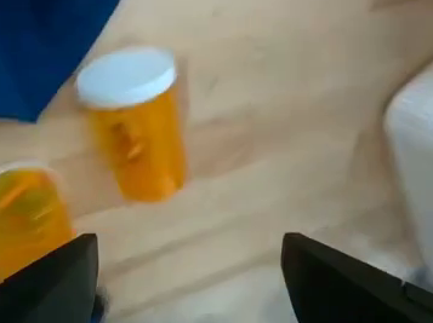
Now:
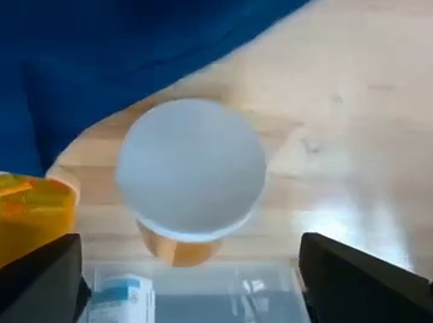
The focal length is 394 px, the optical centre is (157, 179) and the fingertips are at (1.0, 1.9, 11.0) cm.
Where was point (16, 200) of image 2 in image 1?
[17, 211]
